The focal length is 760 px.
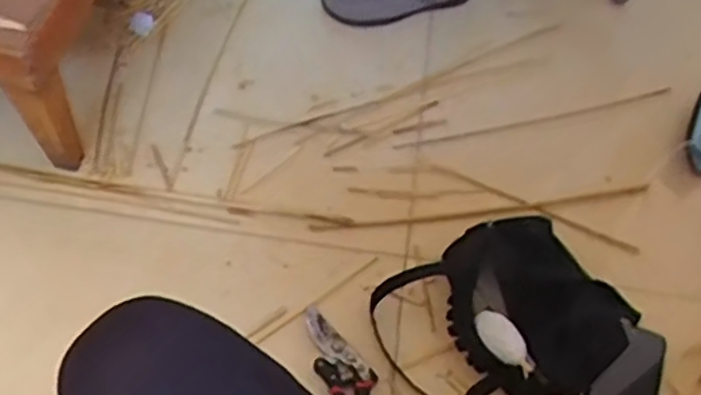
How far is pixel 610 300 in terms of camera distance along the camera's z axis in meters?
0.860

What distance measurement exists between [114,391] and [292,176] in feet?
1.971

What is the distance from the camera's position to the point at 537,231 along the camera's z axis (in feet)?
3.081

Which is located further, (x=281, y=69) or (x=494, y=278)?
(x=281, y=69)

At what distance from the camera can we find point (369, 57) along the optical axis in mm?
1106

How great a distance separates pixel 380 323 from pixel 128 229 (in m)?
0.326

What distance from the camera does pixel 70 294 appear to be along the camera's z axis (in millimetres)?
887

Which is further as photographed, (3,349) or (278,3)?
(278,3)

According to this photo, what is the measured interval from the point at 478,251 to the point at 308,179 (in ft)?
0.807

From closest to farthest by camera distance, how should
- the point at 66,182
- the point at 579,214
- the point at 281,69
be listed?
the point at 66,182, the point at 281,69, the point at 579,214

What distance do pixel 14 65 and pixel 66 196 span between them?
226 millimetres

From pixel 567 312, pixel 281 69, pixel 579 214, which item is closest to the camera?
pixel 567 312

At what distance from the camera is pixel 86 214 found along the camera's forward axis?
3.038 feet

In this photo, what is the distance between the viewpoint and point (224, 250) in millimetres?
927

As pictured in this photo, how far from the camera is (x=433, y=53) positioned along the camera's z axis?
1097mm

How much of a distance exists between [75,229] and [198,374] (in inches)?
22.20

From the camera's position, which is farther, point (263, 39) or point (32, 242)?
point (263, 39)

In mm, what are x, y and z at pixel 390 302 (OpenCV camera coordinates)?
(47, 126, 903)

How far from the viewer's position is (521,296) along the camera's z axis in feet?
2.822

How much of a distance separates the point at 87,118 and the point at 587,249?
69.1cm

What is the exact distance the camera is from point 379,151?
3.316 feet

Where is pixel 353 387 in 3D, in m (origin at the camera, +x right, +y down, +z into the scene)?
(0.004, 0.210, 0.837)

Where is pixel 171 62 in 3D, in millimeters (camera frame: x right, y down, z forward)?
(-251, -189, 1061)
